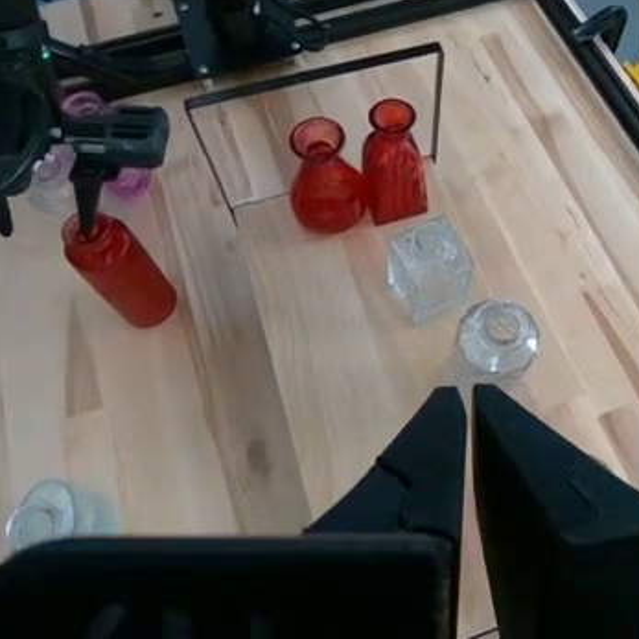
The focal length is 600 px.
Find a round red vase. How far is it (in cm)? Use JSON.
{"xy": [109, 258], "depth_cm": 45.9}
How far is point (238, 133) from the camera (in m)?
0.654
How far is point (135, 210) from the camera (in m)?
0.610
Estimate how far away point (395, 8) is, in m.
0.732
